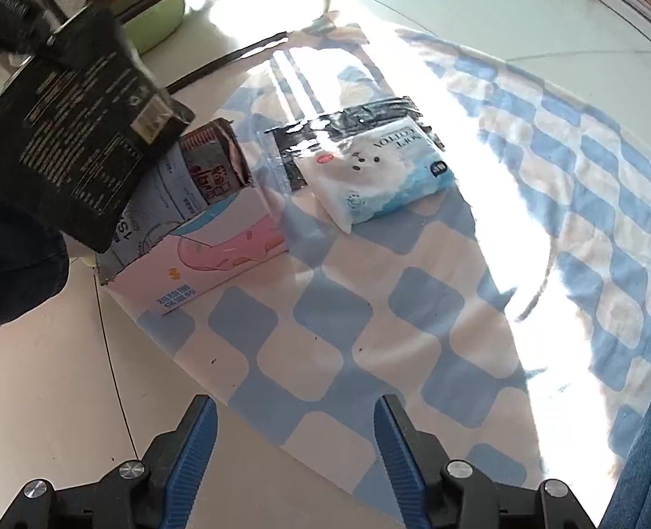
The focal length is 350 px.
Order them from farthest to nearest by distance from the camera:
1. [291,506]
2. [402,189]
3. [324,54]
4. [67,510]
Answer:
1. [324,54]
2. [402,189]
3. [291,506]
4. [67,510]

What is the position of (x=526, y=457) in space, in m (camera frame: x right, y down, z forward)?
(0.174, 0.151, 0.221)

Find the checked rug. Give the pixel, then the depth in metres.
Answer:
(359, 333), 0.289 metres

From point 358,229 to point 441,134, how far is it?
0.157 m

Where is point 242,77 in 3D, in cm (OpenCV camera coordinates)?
(-11.9, -29.3, 46.8)

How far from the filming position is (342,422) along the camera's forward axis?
0.261m

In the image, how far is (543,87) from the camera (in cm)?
36.6

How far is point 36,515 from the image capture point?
0.040 metres

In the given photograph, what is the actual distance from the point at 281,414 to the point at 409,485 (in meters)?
0.217

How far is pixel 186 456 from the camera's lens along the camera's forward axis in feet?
0.251

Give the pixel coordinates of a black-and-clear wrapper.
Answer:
(337, 125)

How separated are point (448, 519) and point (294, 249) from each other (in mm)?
286

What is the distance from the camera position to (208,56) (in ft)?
1.743

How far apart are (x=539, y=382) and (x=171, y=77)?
0.696m

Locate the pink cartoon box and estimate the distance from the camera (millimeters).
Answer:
(202,260), 278 millimeters

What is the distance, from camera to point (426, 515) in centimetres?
6.0

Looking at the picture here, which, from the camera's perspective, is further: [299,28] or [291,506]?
[299,28]

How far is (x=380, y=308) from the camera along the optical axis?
0.966ft

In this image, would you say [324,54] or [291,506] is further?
[324,54]

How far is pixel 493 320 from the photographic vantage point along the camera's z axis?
278mm
